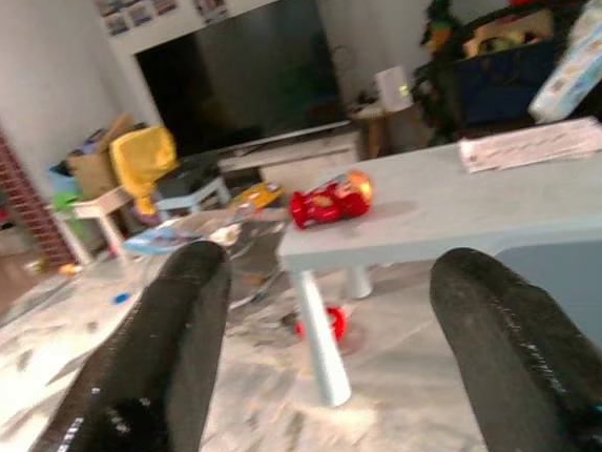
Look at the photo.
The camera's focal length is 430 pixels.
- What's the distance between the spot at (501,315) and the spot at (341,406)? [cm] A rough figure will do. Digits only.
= 109
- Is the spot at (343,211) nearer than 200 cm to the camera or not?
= Yes.
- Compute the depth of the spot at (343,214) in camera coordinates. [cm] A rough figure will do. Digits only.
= 94
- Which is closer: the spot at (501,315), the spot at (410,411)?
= spot at (501,315)
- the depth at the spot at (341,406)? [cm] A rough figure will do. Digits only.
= 106
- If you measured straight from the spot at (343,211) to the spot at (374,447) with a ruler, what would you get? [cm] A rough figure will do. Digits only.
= 53
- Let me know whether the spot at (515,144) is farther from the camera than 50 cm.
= Yes.
